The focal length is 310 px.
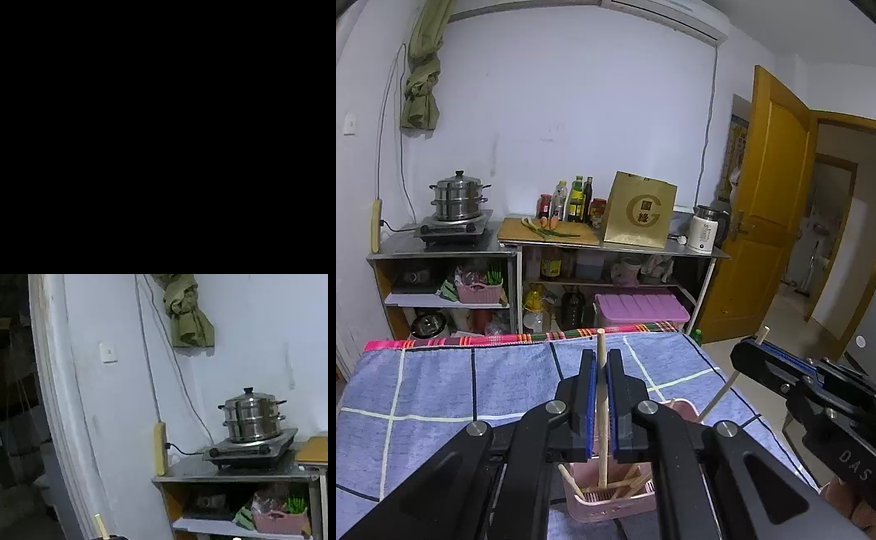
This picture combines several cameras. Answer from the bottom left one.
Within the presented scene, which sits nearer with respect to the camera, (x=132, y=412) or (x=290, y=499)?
(x=290, y=499)

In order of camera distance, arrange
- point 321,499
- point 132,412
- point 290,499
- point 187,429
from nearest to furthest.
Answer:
point 321,499
point 290,499
point 132,412
point 187,429

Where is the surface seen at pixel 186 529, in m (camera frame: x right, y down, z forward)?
(0.097, 0.574, 1.374)

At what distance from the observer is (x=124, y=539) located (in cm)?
16.4

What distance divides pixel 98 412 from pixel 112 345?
0.300 m

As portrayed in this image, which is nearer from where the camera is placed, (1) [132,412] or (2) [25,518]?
(1) [132,412]

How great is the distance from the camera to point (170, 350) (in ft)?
5.247

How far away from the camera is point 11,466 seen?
3276mm

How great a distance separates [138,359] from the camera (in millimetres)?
1423

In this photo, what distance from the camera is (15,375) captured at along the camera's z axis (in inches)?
113.89

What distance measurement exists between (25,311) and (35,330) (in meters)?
1.214

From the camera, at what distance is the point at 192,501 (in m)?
1.457

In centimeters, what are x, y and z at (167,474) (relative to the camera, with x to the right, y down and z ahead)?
(1.7, 30.7, 138.6)

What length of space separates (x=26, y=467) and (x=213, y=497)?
268.7 centimetres

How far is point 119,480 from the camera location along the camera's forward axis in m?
1.254

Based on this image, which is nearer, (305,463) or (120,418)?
(305,463)

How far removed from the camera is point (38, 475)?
327.5 cm

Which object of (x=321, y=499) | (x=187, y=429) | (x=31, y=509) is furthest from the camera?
(x=31, y=509)

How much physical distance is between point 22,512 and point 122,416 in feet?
8.976

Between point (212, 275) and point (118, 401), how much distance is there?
885mm

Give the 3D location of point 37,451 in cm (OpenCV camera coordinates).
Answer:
(-137.9, 39.5, 311.9)

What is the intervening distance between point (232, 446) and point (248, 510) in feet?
0.965

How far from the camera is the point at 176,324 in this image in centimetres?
164.1
